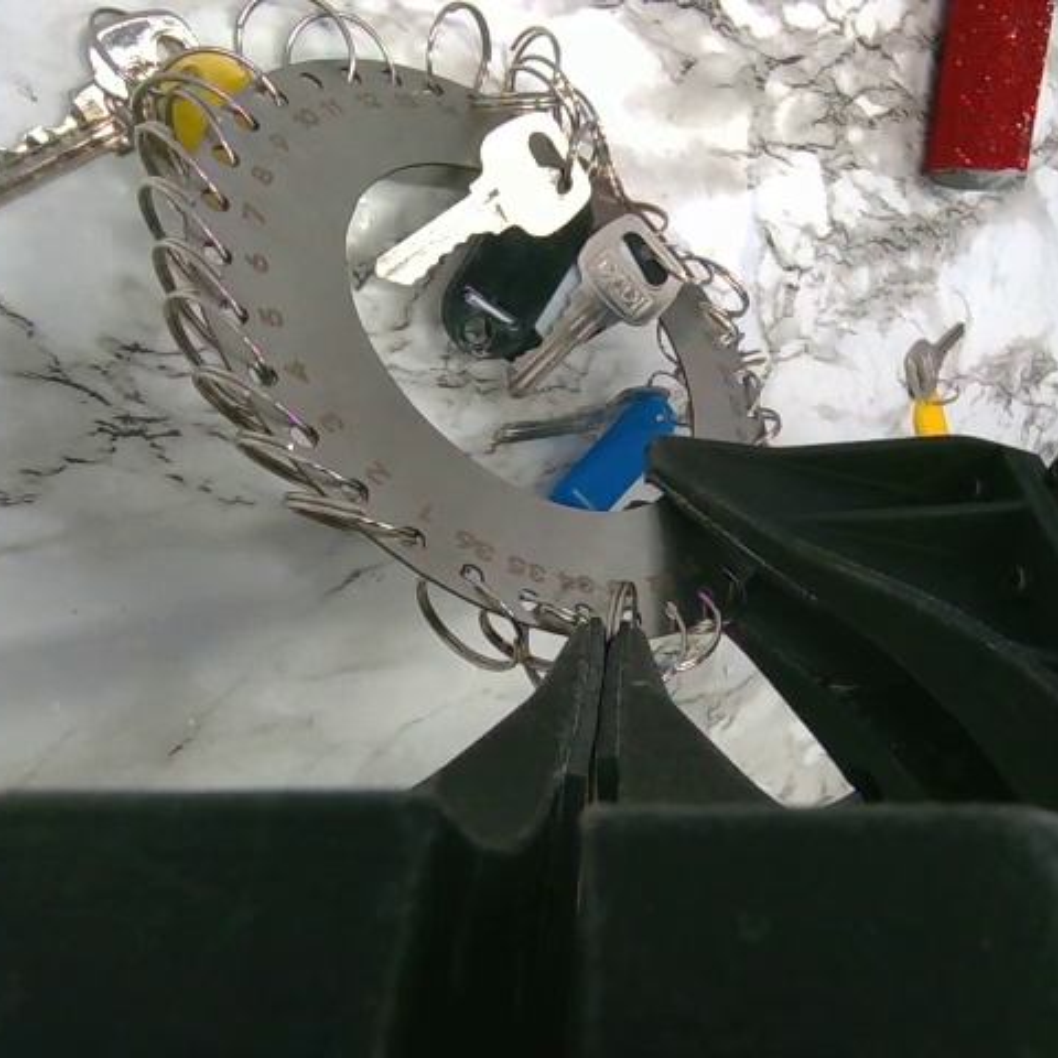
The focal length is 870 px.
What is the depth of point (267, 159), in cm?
15.2
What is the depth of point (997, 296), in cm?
43.1
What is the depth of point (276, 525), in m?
0.195
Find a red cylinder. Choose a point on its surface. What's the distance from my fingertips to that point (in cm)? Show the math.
Where the fingertips would meet: at (610, 648), depth ≈ 14.9 cm
Red cylinder: at (997, 38), depth ≈ 32.9 cm
Ahead = object depth - fingertip depth = 32.9 - 14.9 = 18.0 cm
Right of the fingertips ≈ 14.1 cm
Down from the fingertips ≈ -21.2 cm
Straight-line distance = sqrt(ahead^2 + right^2 + down^2) = sqrt(18.0^2 + 14.1^2 + (-21.2)^2) = 31.2 cm
